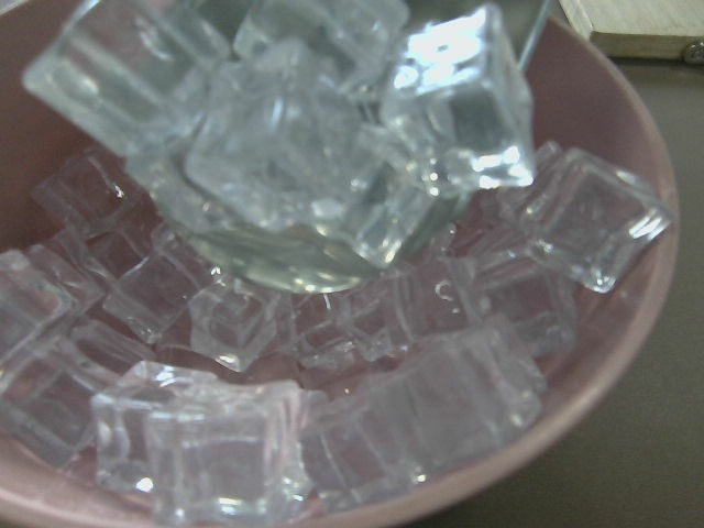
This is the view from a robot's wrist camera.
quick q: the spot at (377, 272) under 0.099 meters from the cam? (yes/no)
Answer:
no
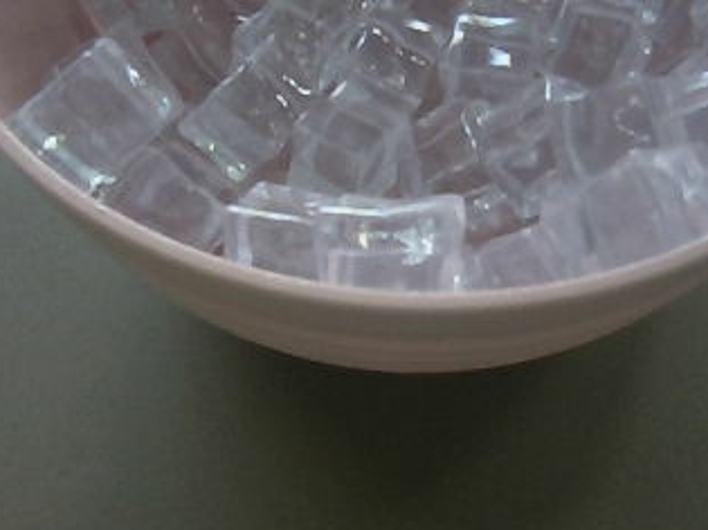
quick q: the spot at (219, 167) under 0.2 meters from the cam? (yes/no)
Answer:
no
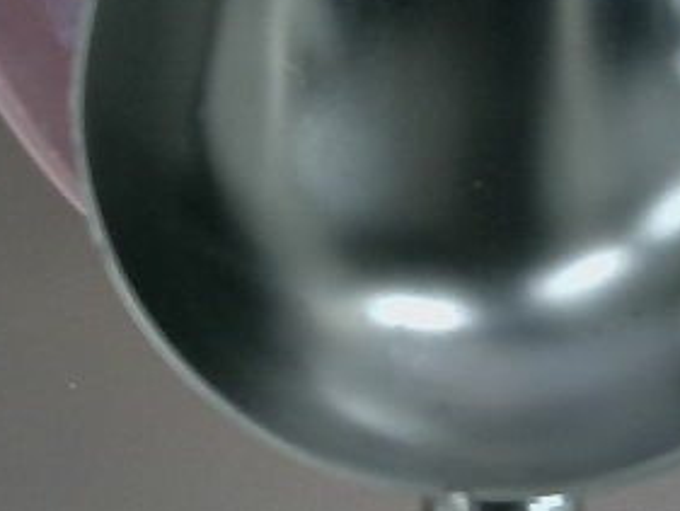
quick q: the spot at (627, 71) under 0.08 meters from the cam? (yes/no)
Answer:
no
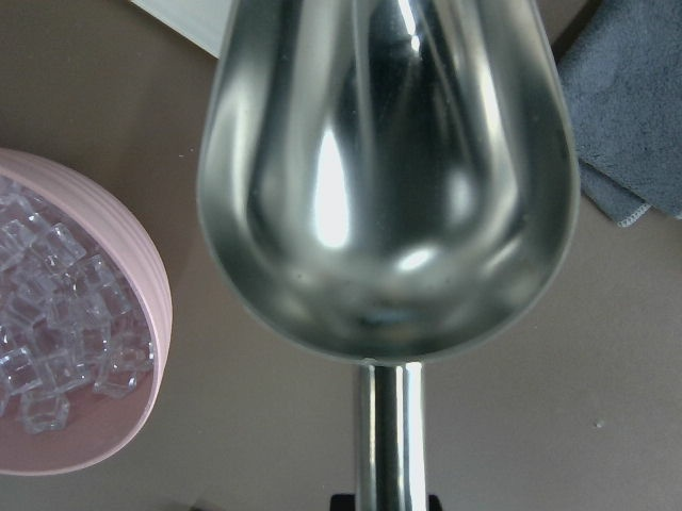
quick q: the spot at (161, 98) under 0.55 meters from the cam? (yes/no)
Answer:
yes
